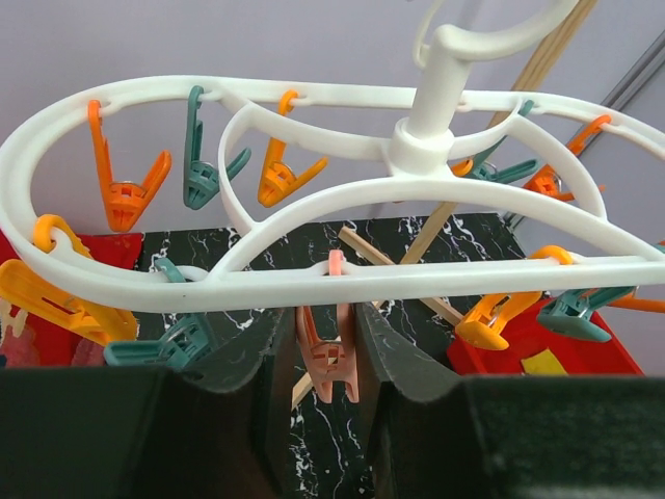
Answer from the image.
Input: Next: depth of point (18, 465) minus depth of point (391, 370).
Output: around -1.9 inches
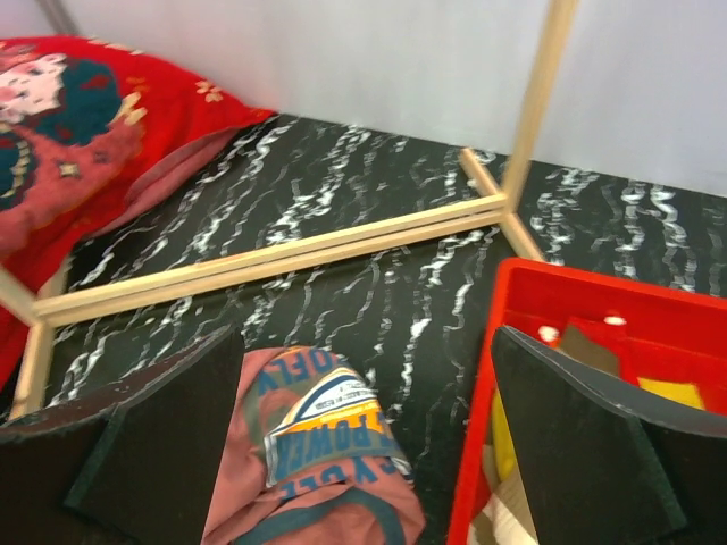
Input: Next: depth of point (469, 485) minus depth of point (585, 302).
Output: around -5.3 inches
